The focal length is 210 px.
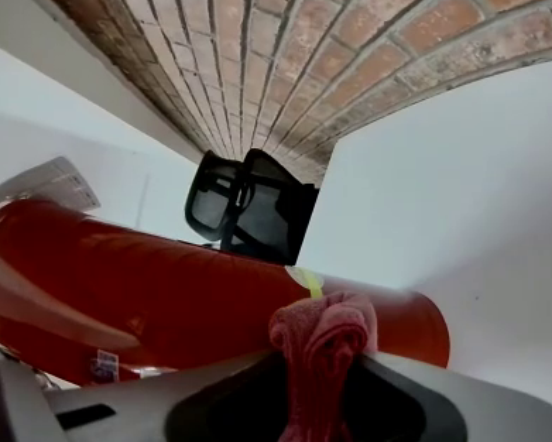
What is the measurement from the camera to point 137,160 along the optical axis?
94.36 inches

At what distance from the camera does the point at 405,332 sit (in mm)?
139

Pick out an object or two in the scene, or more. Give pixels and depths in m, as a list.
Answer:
- red cloth (314, 417): 0.078 m

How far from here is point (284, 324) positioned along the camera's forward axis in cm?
9.4

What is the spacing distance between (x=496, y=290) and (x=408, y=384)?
157 mm

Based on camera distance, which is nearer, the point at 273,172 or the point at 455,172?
the point at 455,172

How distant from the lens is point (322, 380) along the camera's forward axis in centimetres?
7.7

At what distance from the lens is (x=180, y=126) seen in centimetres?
121.0

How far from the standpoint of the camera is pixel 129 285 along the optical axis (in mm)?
118

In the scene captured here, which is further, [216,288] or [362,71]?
[362,71]

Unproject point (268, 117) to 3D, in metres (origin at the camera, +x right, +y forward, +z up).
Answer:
(-0.030, 0.675, 0.333)

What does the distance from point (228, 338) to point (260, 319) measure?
0.02 m

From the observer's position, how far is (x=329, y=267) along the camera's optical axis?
1.461ft

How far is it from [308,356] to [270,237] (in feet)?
2.56

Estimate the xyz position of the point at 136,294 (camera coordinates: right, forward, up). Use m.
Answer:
(-0.077, 0.106, -0.037)

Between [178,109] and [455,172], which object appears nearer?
[455,172]

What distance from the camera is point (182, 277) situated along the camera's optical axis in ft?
0.39

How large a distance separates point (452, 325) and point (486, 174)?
162 millimetres
